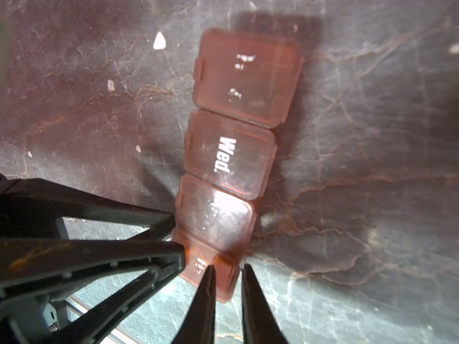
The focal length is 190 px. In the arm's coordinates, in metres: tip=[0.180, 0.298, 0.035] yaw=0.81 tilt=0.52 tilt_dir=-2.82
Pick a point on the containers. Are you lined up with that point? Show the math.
Containers: at (231, 155)
Where the gripper would land: (224, 277)
Offset right in the image: about 0.004 m
Offset up in the image: about 0.057 m
Image right, in the arm's axes = (cos(yaw), sin(yaw)) = (cos(0.81), sin(0.81)) = (0.689, 0.724)
Image up, in the arm's axes = (-sin(yaw), cos(yaw)) = (-0.724, 0.689)
Move = offset right * image right + offset up * image up = 0.004 * (0.689, 0.724) + 0.057 * (-0.724, 0.689) = (-0.039, 0.042) m
New position = tip + move = (0.180, 0.298) + (-0.039, 0.042) = (0.141, 0.340) m
Length of the move = sqrt((-0.039)^2 + 0.042^2) = 0.057 m
Lined up (within 0.02 m)? 0.057 >= 0.02, so no
